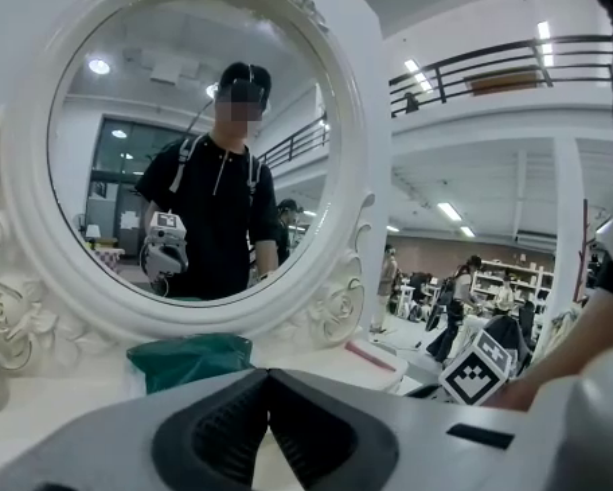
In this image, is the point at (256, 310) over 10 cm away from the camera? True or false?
true
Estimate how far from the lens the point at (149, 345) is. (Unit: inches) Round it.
The depth is 6 in.
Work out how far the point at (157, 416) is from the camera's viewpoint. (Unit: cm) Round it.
Looks like 4 cm.
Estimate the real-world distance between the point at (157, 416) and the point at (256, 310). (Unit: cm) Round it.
Around 22 cm.
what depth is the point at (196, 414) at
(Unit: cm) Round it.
It's roughly 5 cm from the lens.
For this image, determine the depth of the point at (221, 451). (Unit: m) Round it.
0.05 m from the camera.
